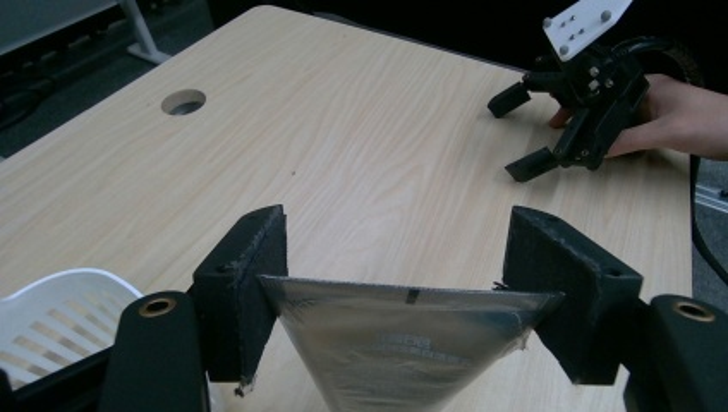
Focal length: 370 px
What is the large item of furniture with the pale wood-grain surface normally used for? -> Working at or placing items on
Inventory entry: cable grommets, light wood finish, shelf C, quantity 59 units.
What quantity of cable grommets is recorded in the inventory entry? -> 59 units
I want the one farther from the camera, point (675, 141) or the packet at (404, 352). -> I think point (675, 141).
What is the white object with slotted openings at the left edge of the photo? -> A plastic basket
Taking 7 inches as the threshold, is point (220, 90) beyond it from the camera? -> Yep.
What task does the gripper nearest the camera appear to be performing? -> Holding a plastic packet
